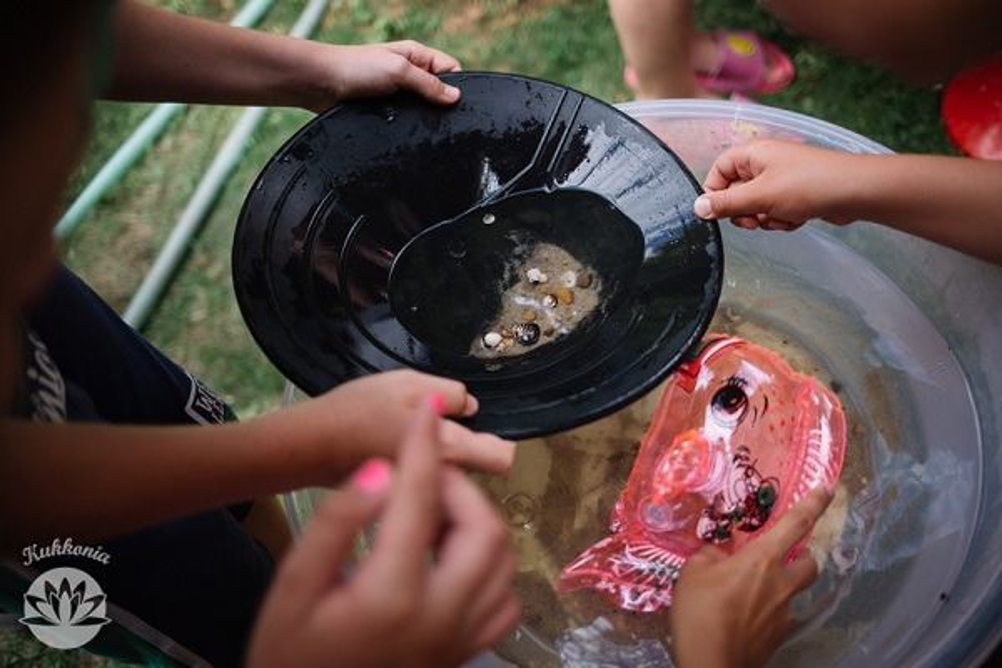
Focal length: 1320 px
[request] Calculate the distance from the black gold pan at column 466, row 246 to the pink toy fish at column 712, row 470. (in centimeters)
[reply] 27.5 centimeters
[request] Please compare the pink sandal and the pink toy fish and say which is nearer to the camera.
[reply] The pink toy fish
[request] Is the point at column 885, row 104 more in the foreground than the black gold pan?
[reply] No
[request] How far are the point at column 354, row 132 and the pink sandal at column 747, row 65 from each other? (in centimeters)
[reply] 52.0 centimeters
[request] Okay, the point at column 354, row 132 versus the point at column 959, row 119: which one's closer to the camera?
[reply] The point at column 354, row 132
